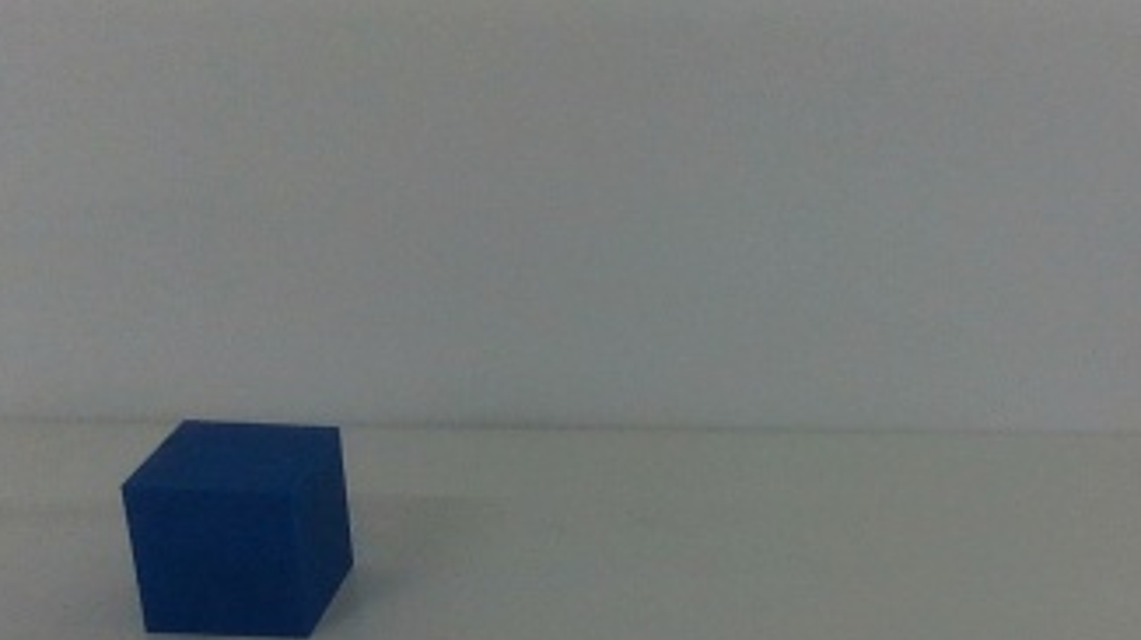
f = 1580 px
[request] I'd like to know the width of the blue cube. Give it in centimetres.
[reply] about 7.0 centimeters
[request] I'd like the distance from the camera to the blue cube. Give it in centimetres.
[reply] about 48.1 centimeters
